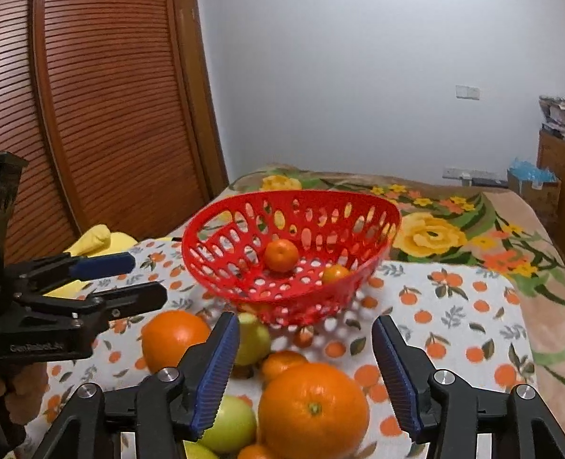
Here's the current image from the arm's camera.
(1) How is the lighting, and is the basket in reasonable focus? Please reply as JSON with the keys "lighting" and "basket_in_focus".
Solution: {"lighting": "bright indoor light", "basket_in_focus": true}
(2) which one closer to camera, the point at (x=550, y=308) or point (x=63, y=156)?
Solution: point at (x=550, y=308)
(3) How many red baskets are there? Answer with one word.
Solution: One
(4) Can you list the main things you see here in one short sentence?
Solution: A red basket, oranges and other round fruit sit on patterned cloths, with black gripper parts in front and a brown slatted door behind.
